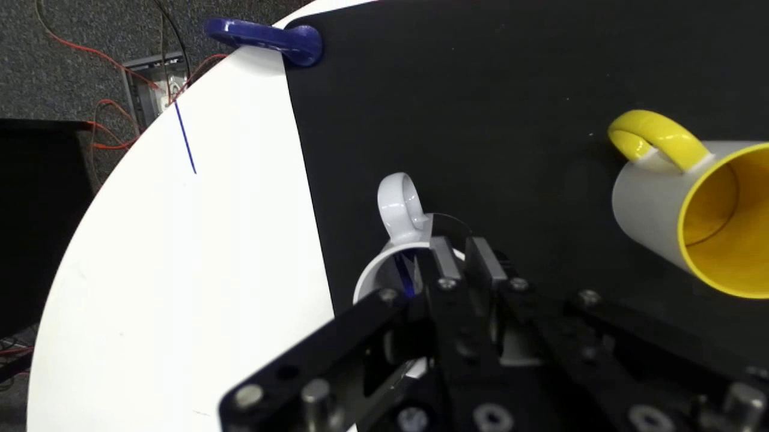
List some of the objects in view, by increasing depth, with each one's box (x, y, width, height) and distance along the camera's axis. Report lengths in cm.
- white mug: [353, 172, 82, 132]; 25.4 cm
- yellow and white mug: [608, 110, 161, 189]; 29.2 cm
- black mat: [288, 0, 481, 362]; 31.1 cm
- blue plastic handle: [205, 18, 118, 49]; 31.4 cm

